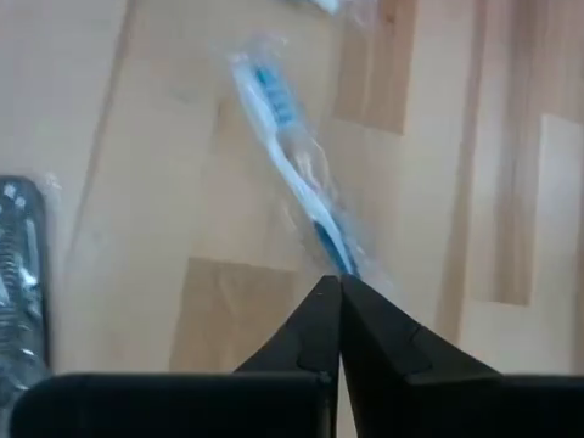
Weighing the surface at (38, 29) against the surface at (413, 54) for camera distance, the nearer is the surface at (38, 29).
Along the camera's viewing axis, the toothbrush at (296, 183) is 17.8 centimetres out.
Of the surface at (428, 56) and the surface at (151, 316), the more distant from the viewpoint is the surface at (428, 56).
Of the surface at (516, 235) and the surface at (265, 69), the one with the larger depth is the surface at (516, 235).
